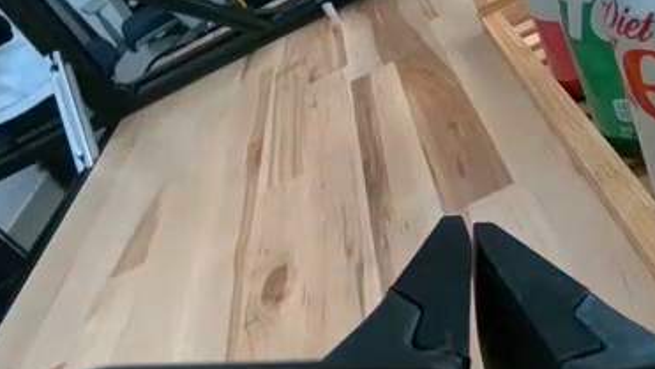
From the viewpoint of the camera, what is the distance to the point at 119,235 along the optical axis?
1.711 feet

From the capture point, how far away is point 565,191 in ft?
0.931

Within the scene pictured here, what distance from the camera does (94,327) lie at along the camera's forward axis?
0.426 metres

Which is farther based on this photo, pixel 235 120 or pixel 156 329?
pixel 235 120

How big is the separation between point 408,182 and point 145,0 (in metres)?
0.483

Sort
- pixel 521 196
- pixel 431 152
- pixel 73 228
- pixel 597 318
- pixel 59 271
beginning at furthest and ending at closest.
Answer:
pixel 73 228, pixel 59 271, pixel 431 152, pixel 521 196, pixel 597 318

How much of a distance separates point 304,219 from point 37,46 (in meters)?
0.501

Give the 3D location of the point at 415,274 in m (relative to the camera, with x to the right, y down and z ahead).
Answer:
(0.012, 0.012, 0.080)

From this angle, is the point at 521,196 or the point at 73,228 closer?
the point at 521,196

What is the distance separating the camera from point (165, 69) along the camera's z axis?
80.7 centimetres

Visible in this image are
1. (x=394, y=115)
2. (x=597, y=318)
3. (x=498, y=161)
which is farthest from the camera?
(x=394, y=115)

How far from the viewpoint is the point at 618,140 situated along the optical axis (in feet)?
0.870

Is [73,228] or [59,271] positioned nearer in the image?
[59,271]

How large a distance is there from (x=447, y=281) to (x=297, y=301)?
0.265m

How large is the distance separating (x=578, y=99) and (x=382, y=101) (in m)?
0.176

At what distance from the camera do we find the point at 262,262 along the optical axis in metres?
0.382

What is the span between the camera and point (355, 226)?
1.170 ft

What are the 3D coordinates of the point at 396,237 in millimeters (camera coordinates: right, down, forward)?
(41, 30, 329)

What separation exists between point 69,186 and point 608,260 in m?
0.610

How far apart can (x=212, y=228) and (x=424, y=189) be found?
175 mm

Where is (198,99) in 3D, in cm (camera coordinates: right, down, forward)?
(-14.6, -10.0, 69.8)

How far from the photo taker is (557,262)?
0.838 feet

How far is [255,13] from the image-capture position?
740 mm
